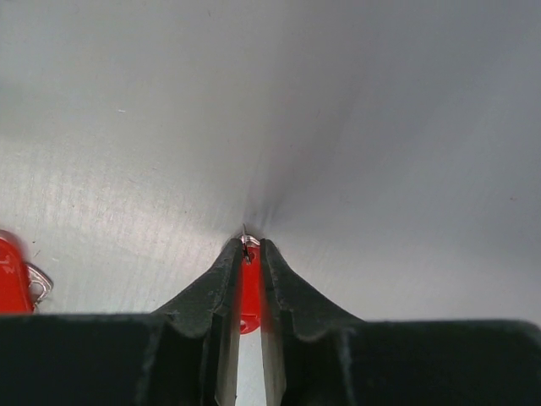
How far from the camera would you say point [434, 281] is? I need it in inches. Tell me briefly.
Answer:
The z-distance from the camera to point [434, 281] is 6.9 inches.
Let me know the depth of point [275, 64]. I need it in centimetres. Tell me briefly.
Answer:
From where the picture was taken, point [275, 64] is about 13.7 centimetres away.
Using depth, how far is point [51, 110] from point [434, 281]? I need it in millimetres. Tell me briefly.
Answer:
distance from point [51, 110] to point [434, 281] is roughly 183 millimetres
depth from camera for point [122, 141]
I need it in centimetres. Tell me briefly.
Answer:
The distance from the camera to point [122, 141] is 14.3 centimetres.
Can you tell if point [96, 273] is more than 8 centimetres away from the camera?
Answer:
Yes
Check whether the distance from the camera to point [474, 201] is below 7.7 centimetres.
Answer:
No
